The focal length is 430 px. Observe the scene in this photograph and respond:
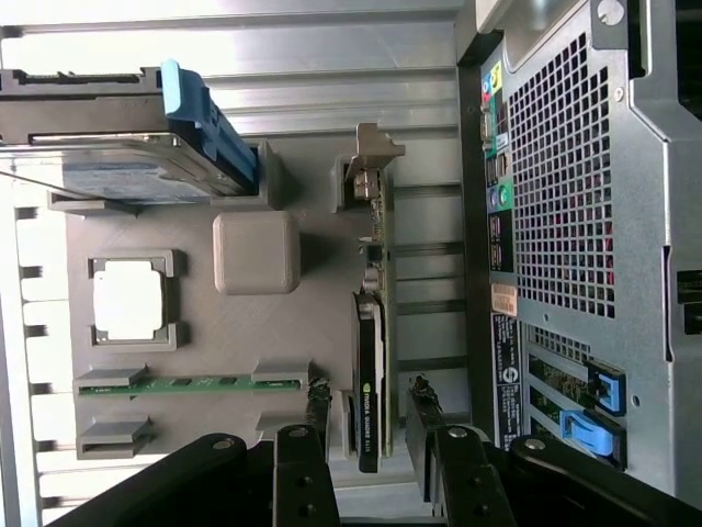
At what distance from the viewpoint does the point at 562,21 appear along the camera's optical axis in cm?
18.0

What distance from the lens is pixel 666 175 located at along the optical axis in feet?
0.421

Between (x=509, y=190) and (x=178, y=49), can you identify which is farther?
(x=178, y=49)

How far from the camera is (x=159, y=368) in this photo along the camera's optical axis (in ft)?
0.940

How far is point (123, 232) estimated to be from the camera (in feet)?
0.928

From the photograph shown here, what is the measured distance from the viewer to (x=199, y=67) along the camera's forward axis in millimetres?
287

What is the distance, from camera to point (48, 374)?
0.292 metres

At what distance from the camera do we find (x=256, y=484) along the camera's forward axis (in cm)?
9.6

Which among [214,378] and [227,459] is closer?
[227,459]

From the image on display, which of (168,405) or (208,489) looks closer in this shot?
(208,489)

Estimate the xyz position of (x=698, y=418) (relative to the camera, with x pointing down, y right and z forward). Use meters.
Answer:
(0.046, 0.106, 0.131)

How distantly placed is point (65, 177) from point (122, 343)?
0.411 ft

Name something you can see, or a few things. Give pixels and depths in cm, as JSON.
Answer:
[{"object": "square silver chip", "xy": [131, 302], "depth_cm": 26.9}, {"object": "small green strip", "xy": [188, 384], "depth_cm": 27.3}, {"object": "blue-white label", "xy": [122, 177], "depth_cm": 19.1}, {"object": "grey moulded parts tray", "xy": [317, 286], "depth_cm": 29.0}, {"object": "open black-and-grey computer case", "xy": [570, 165], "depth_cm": 17.9}]

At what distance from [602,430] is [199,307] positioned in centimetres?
23.5

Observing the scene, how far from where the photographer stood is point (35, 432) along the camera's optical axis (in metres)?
0.294

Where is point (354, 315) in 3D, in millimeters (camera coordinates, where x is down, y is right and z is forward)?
(24, 2, 224)

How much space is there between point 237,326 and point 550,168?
20.8 centimetres

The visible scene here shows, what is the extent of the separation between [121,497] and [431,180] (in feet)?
0.845
